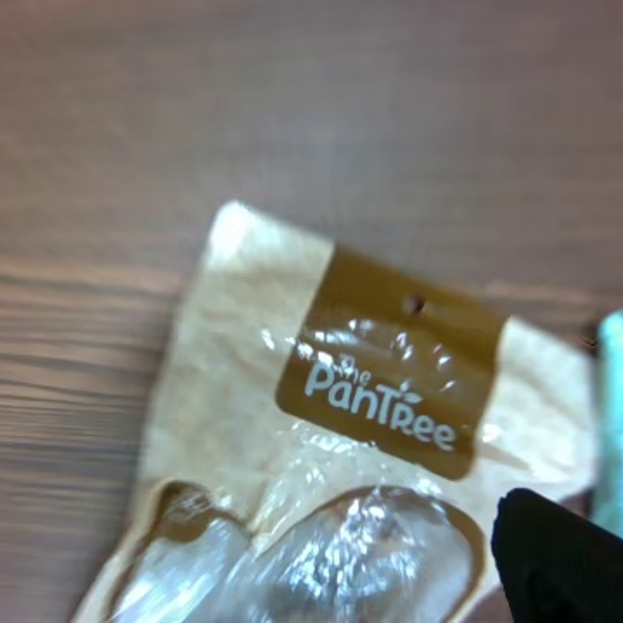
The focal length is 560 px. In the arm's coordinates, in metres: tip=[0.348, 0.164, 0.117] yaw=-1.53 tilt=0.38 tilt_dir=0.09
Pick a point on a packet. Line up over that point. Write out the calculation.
Packet: at (366, 404)
Spot straight below the gripper: (235, 395)
Error right in the image ≈ 0.044 m
Error up in the image ≈ -0.002 m
Image right, in the arm's axes = (cos(yaw), sin(yaw)) = (cos(-1.53), sin(-1.53)) = (0.041, -0.999)
Image up, in the arm's axes = (-sin(yaw), cos(yaw)) = (0.999, 0.041)
Move = error right × image right + error up × image up = 0.044 × (0.041, -0.999) + (-0.002) × (0.999, 0.041) = (0.000, -0.044) m
Target = tip + move = (0.348, 0.164) + (0.000, -0.044) = (0.348, 0.120) m
Length of the move = √(0.000² + (-0.044)²) = 0.044 m
Lined up already (within 0.02 m)? 0.044 ≥ 0.02, so no
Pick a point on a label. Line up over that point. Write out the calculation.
Label: at (390, 372)
Spot straight below the gripper: (235, 395)
Error right in the image ≈ 0.053 m
Error up in the image ≈ 0.008 m
Image right, in the arm's axes = (cos(yaw), sin(yaw)) = (cos(-1.53), sin(-1.53)) = (0.041, -0.999)
Image up, in the arm's axes = (-sin(yaw), cos(yaw)) = (0.999, 0.041)
Move = error right × image right + error up × image up = 0.053 × (0.041, -0.999) + 0.008 × (0.999, 0.041) = (0.010, -0.053) m
Target = tip + move = (0.348, 0.164) + (0.010, -0.053) = (0.358, 0.111) m
Length of the move = √(0.010² + (-0.053)²) = 0.054 m
Lined up already (within 0.02 m)? 0.054 ≥ 0.02, so no
